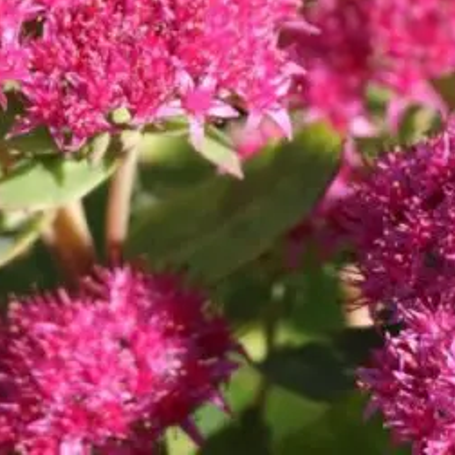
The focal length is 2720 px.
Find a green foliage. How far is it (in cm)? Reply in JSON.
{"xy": [239, 210], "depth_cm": 54.6}
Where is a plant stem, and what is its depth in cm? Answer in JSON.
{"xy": [120, 204], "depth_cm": 55.0}
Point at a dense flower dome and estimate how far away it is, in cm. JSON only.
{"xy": [441, 24], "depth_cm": 58.8}
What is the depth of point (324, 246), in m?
0.551
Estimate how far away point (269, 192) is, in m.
0.539
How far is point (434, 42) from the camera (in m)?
0.585
